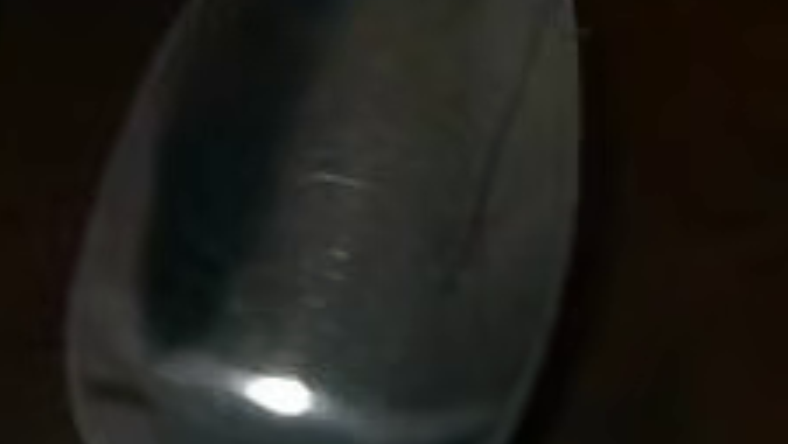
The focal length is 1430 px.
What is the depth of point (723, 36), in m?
0.120
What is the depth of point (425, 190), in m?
0.117
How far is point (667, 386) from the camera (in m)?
0.111
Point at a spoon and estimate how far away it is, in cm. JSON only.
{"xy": [330, 208], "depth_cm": 11.6}
